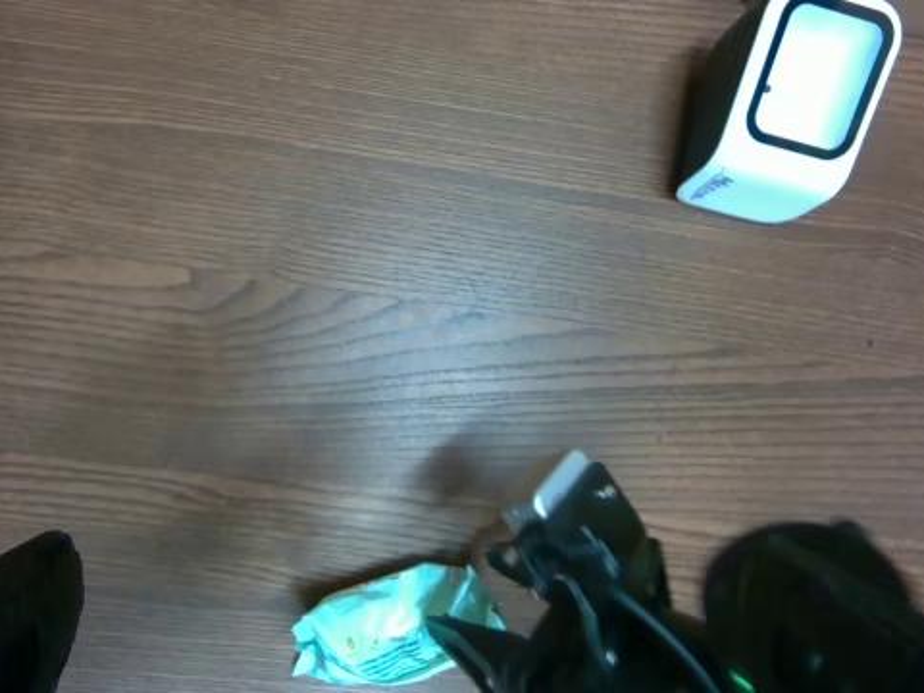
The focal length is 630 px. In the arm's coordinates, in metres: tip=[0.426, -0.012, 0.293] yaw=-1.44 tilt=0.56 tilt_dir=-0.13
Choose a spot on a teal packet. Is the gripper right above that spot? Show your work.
Teal packet: at (366, 643)
Going straight down, the gripper lands at: (322, 442)
Offset right in the image ≈ 0.024 m
Offset up in the image ≈ -0.107 m
Image right, in the arm's axes = (cos(yaw), sin(yaw)) = (cos(-1.44), sin(-1.44)) = (0.130, -0.991)
Image up, in the arm's axes = (-sin(yaw), cos(yaw)) = (0.991, 0.130)
Move = offset right × image right + offset up × image up = 0.024 × (0.130, -0.991) + (-0.107) × (0.991, 0.130) = (-0.103, -0.038) m
Target = tip + move = (0.426, -0.012) + (-0.103, -0.038) = (0.323, -0.050) m
Length of the move = √((-0.103)² + (-0.038)²) = 0.110 m
Lined up (within 0.02 m)? 0.110 ≥ 0.02, so no
